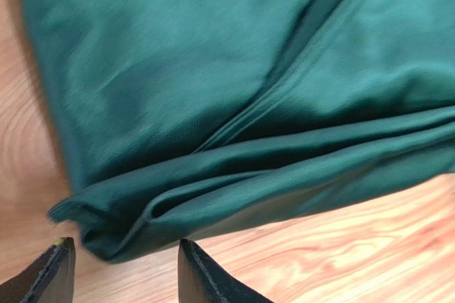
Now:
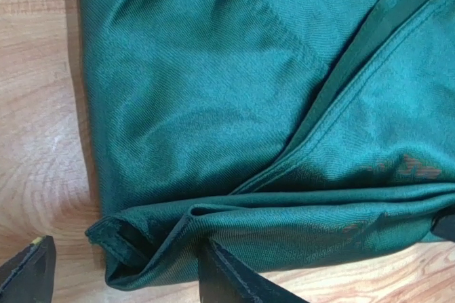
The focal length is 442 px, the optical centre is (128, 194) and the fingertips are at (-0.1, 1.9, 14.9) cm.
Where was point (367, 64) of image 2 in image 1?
out of view
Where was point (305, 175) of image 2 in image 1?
[291, 112]
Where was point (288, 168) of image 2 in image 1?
[269, 107]
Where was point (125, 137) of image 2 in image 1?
[80, 92]
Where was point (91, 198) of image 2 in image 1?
[55, 159]
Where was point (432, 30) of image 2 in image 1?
out of view
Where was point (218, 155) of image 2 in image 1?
[186, 101]
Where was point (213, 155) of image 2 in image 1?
[181, 101]
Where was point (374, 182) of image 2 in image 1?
[381, 111]
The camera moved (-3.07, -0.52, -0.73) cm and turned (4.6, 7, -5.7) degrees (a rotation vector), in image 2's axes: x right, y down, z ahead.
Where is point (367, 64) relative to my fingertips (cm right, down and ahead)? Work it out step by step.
Match in image 1: out of view, so can't triangulate
Estimated depth: about 20.7 cm
Right of the camera: about 11.3 cm
Down from the camera: about -6.2 cm
Offset = (right, down, depth) - fingertips = (11.3, -6.2, 20.7) - (-0.1, 1.9, 14.9) = (11.4, -8.1, 5.8) cm
If I closed now, would that point be between the fingertips? no
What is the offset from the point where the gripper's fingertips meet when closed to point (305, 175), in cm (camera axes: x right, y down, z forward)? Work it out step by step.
Match in image 1: (291, 112)
Lens distortion: small
Without the rotation = (291, 112) rotated by (-4.6, -7, 5.7) degrees = (236, 164)
Disparity in x = 236 - 305 = -69 px
Pixels from centre = 236 - 128 = 108 px
Depth = (focal length * move right - pixels from centre * move ahead) / disparity = (442 * (-3.07) - 108 * (-0.73)) / (-69) = (-1356.94 - (-78.84)) / (-69) = -1278.1 / (-69) = 18.5 cm
Right of the camera = (x - centre x) * depth / focal length = (305 - 128) * 18.5 / 442 = 7.4 cm
Down from the camera = (y - centre y) * depth / focal length = (175 - 194) * 18.5 / 442 = -0.8 cm
Offset = (right, down, depth) - fingertips = (7.4, -0.8, 18.5) - (-0.1, 1.9, 14.9) = (7.5, -2.7, 3.6) cm
If I closed now, would that point be between the fingertips? no
